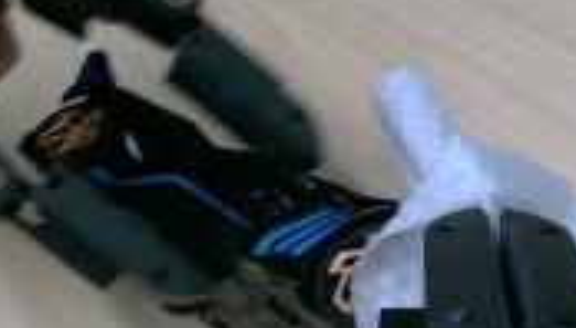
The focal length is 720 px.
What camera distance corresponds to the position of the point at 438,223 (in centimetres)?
9.8

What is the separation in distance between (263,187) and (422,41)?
135mm

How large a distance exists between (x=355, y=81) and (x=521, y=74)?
0.06m

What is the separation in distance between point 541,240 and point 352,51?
199 mm

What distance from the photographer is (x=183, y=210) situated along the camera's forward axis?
15.9 cm

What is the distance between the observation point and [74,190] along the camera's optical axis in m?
0.15

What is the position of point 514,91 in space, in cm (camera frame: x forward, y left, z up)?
(23.9, -7.7, 2.5)

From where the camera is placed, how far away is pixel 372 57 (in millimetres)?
275

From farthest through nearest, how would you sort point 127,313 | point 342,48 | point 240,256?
1. point 342,48
2. point 127,313
3. point 240,256

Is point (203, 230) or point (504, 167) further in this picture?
point (203, 230)

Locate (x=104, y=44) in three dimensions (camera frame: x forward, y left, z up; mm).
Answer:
(335, 77, 51)

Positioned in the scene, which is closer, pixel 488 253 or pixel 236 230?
pixel 488 253

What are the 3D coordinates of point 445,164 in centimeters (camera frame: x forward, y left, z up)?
(11.3, -2.5, 0.0)

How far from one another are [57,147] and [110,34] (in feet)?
0.59

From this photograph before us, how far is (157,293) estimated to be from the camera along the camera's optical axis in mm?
152

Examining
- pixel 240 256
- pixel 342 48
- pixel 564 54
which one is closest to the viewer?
pixel 240 256

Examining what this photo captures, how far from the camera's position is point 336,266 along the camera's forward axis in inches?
5.37

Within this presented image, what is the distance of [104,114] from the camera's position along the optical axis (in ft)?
0.57

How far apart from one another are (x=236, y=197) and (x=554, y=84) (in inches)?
5.11

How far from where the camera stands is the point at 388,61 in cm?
27.0

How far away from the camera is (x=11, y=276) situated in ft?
0.82

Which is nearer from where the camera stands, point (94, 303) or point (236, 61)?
point (236, 61)

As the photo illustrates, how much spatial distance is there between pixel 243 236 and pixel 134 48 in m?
0.19
